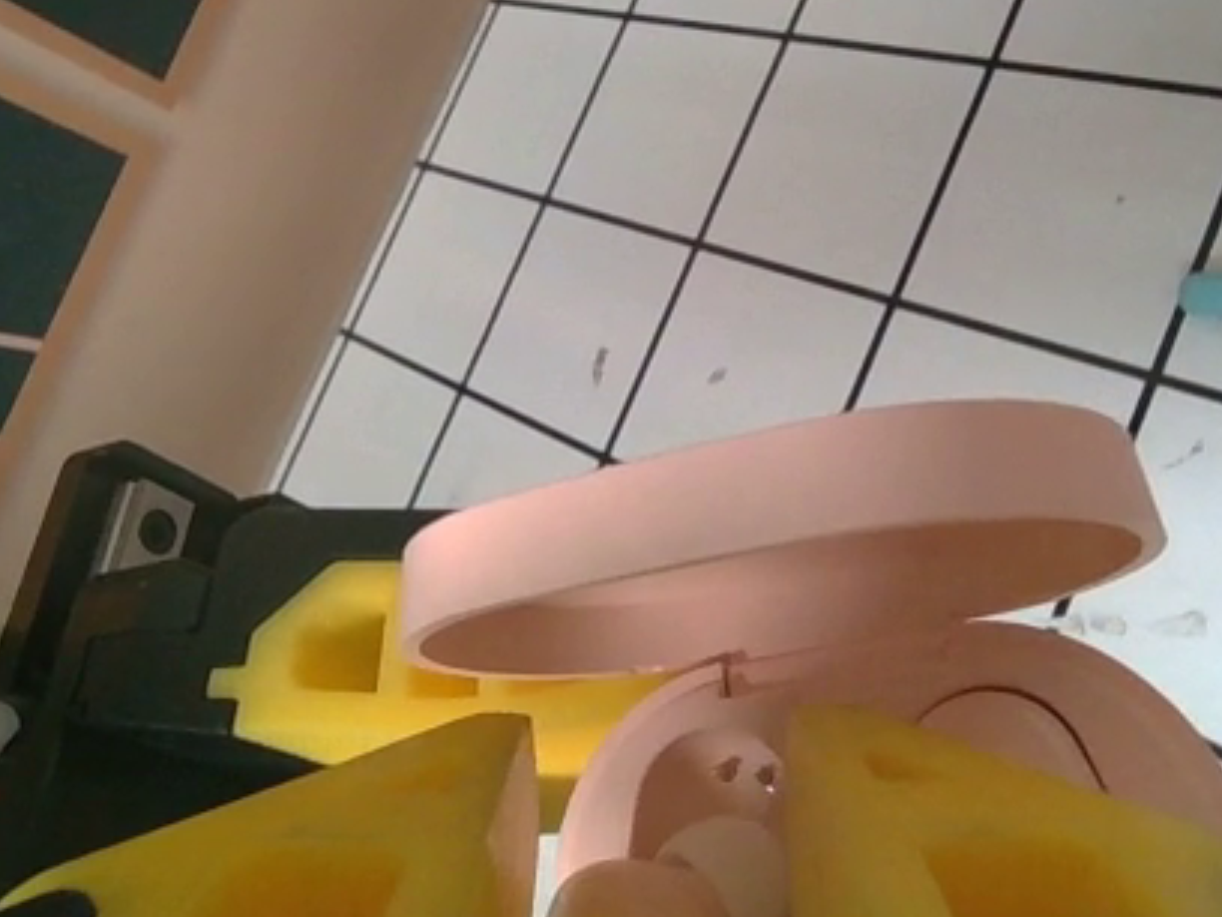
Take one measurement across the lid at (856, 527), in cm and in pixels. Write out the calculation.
Physical size ≈ 5.3 cm
Edge pixels: (404, 592), (1145, 486)
Size in the image = √((1145 - 404)² + (592 - 486)²) = 749 px
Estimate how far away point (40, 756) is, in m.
0.13
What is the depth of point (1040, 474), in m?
0.07
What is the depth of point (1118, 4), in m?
0.43
